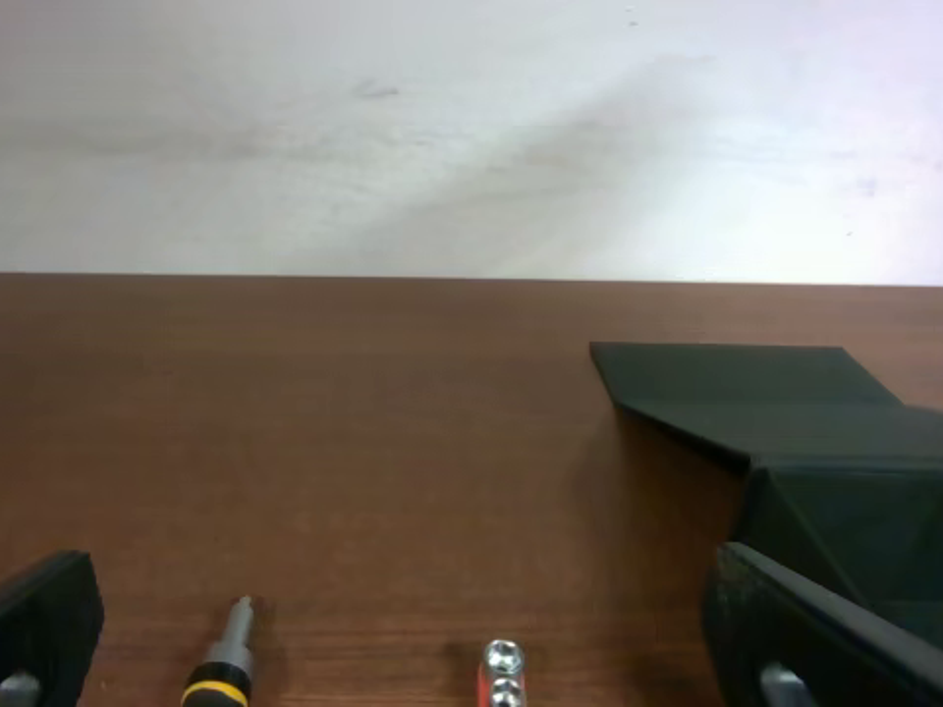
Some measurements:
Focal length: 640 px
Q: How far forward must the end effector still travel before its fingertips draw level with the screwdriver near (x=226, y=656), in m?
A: ~0.100 metres.
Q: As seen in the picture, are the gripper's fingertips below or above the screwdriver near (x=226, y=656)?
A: Above.
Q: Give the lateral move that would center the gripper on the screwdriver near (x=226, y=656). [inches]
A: Left by 2.7 inches.
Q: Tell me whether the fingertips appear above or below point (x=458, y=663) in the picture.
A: Above.
